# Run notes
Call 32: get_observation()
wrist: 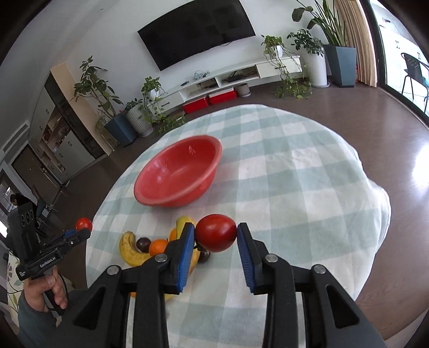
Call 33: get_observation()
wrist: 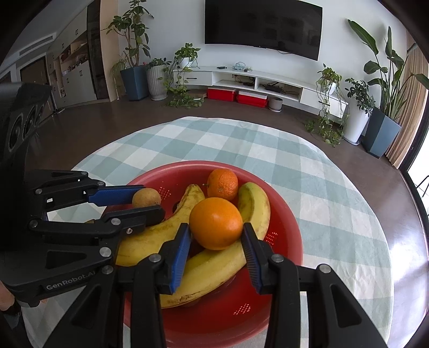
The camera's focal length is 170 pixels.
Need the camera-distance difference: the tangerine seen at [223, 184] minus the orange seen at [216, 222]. 60 mm
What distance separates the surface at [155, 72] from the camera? 1620 mm
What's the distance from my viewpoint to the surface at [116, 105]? 2015 mm
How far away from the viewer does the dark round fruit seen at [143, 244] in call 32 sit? 257 mm
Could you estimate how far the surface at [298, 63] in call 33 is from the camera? 1317 mm
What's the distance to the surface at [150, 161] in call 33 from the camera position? 284 mm
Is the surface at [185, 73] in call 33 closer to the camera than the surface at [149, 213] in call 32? nope
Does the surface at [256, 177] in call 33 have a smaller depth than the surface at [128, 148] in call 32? yep
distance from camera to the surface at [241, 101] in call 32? 1775 mm
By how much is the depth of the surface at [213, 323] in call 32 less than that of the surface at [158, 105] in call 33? 1644 mm
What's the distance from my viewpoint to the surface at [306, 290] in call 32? 62 mm
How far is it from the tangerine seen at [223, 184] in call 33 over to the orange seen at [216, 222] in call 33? 65 mm
